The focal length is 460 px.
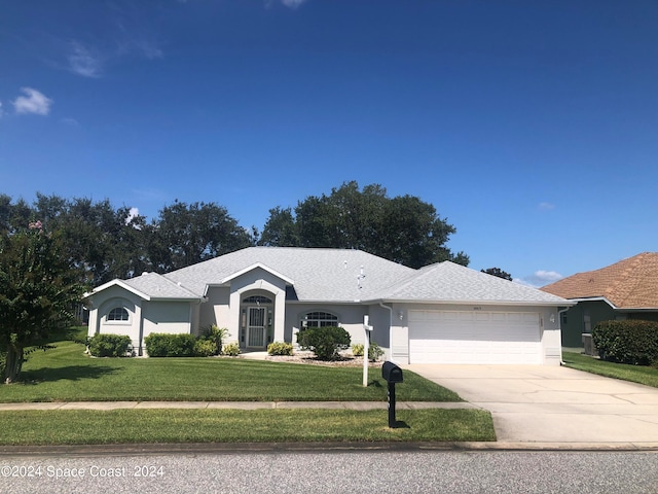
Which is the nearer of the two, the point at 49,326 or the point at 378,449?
the point at 378,449

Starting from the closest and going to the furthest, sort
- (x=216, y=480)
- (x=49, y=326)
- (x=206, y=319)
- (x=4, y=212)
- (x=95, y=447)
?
1. (x=216, y=480)
2. (x=95, y=447)
3. (x=49, y=326)
4. (x=206, y=319)
5. (x=4, y=212)

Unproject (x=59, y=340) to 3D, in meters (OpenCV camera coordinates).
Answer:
(-16.74, 5.77, 28.42)

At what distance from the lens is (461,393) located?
473 inches

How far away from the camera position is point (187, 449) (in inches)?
283

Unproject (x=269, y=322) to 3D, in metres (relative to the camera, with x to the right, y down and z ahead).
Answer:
(-2.99, 3.82, 23.16)

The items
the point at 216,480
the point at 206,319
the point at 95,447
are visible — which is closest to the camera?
the point at 216,480

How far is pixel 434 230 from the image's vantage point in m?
48.4

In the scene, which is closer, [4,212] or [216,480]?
[216,480]

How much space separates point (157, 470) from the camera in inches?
246

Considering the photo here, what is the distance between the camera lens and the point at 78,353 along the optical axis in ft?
67.9

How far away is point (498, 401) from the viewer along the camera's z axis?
11094mm

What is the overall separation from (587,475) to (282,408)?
5753 mm

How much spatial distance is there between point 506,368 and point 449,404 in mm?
8350

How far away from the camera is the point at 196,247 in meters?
54.6

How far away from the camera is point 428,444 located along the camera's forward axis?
25.0 feet

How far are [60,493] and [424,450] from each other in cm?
513

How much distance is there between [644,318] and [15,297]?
2589 centimetres

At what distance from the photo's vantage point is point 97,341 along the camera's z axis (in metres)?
19.1

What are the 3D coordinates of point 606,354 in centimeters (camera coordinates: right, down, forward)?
(1274, 494, 2108)

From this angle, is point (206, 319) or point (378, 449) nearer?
point (378, 449)

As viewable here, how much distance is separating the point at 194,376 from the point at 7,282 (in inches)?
222

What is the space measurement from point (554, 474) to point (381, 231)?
4129 cm
